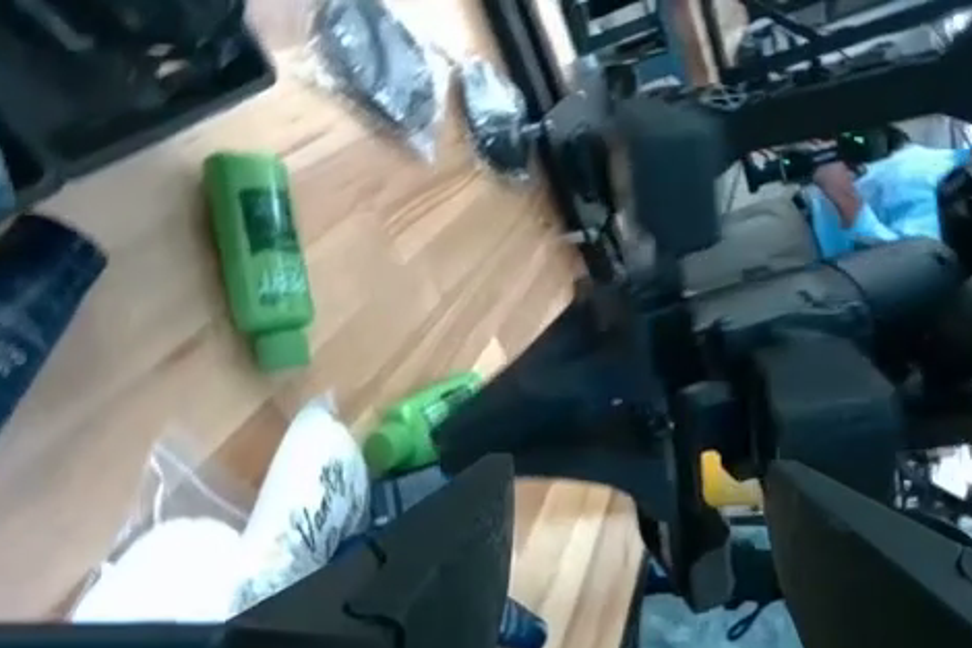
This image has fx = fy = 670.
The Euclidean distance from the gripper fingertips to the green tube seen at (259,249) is 262 mm.
